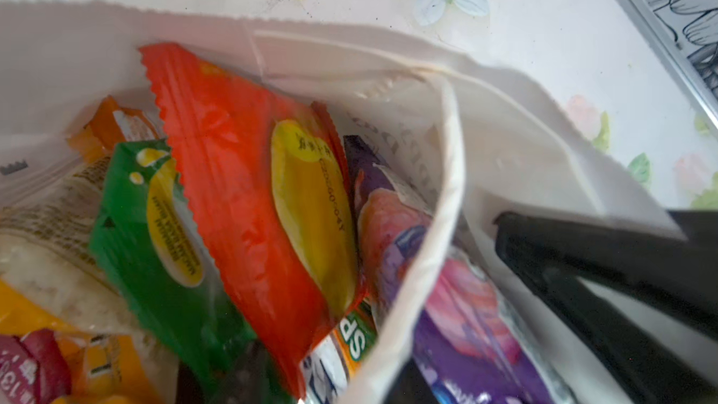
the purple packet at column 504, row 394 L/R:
right
